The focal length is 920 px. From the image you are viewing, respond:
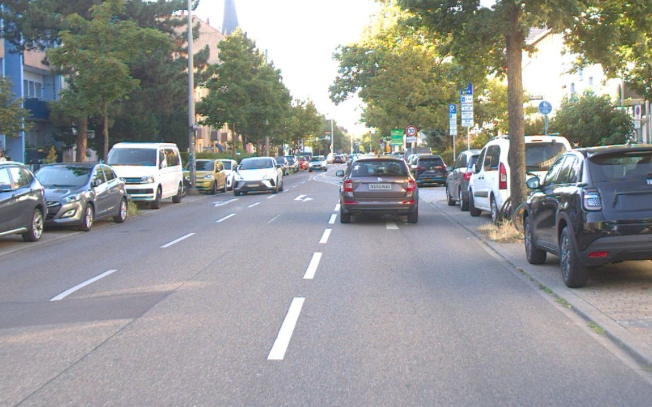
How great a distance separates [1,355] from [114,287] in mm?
3558

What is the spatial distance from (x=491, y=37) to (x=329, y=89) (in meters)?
46.7

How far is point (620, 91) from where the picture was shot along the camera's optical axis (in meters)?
43.8

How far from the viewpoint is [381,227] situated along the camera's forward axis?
745 inches

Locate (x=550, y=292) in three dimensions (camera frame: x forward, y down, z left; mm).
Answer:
(10134, 954, -2498)

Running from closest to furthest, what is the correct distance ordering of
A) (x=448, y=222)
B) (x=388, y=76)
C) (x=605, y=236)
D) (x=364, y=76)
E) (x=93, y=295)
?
(x=605, y=236), (x=93, y=295), (x=448, y=222), (x=388, y=76), (x=364, y=76)

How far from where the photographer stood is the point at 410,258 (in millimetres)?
13530

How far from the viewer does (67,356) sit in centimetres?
710

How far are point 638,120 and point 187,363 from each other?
43.2 metres

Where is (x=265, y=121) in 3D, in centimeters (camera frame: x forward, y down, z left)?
(6451, -550, 426)

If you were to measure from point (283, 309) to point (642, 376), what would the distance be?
376 centimetres

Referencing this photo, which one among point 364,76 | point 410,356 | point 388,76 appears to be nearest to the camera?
point 410,356

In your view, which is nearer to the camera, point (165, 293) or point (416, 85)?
point (165, 293)

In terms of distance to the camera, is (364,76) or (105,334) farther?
(364,76)

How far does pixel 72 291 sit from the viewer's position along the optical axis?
11.0m

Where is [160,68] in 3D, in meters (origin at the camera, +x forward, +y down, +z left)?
(40.01, -5.62, 7.18)

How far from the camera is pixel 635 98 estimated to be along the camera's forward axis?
4382 centimetres

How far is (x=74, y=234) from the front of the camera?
2037cm

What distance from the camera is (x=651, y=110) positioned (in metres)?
43.5

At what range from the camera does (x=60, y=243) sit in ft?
59.7

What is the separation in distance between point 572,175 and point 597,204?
78cm

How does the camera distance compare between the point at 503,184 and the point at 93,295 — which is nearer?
the point at 93,295

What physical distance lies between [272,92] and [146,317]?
53.2 m
